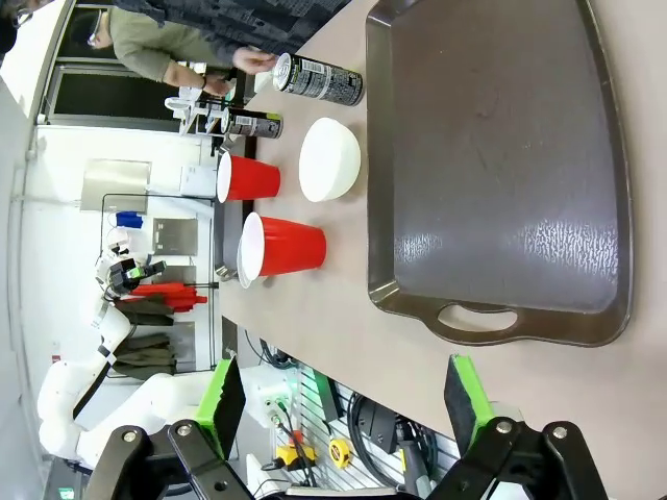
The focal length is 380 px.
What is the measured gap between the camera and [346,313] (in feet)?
1.713

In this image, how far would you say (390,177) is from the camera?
43.0 cm

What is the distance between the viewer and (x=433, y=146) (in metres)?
0.372

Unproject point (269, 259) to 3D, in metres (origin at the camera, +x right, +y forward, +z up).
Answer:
(-0.089, 0.513, -0.002)

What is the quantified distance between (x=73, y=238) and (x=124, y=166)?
94.7cm

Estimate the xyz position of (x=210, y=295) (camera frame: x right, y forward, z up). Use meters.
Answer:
(-1.476, 4.326, -0.438)

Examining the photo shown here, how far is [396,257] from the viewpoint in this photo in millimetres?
426

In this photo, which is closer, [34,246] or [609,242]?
[609,242]

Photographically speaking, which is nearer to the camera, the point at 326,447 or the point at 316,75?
the point at 316,75

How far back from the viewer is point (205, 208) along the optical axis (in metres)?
4.002

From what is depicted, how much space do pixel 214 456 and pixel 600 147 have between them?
291 millimetres

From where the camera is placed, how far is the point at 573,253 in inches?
9.58

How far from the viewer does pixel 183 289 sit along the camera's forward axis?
13.661ft

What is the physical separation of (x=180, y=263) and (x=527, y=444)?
4343mm

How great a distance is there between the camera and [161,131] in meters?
3.754

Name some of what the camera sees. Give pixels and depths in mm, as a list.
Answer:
- bowl [330,158]: 477 mm
- can [321,78]: 450 mm

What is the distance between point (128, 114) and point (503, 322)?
4397 millimetres

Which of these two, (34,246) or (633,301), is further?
(34,246)
